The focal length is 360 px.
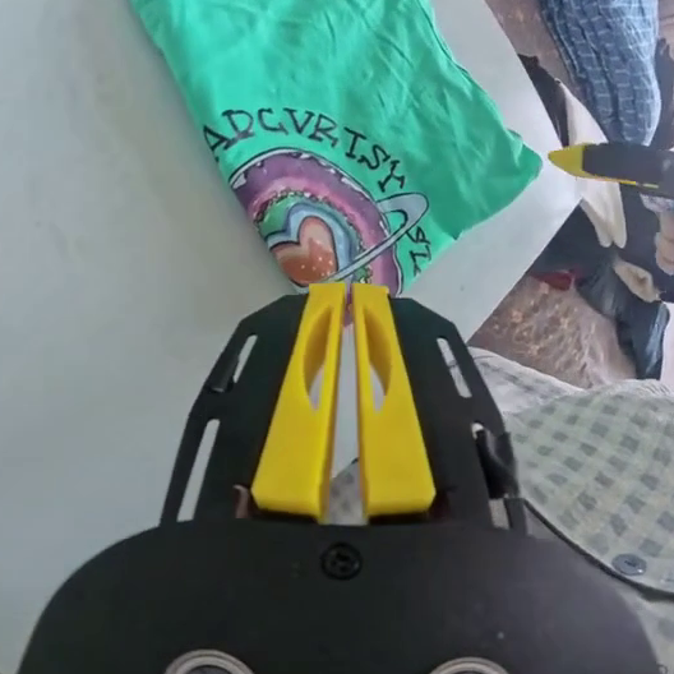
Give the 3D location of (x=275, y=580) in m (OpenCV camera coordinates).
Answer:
(-0.010, 0.038, 0.049)

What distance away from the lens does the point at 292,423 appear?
0.258ft

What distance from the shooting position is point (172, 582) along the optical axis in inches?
1.87

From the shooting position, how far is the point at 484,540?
0.052 m

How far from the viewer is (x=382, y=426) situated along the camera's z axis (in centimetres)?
7.8

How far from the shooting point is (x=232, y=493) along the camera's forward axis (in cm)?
6.6

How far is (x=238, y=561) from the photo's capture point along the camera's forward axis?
5.2 centimetres

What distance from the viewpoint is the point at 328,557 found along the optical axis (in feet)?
0.175

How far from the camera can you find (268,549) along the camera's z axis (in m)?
0.053

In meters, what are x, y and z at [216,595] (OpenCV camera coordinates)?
(-0.019, 0.040, 0.047)

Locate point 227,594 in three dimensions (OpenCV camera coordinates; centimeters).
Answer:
(-1.7, 4.0, 4.7)

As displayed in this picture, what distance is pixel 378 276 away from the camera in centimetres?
24.7
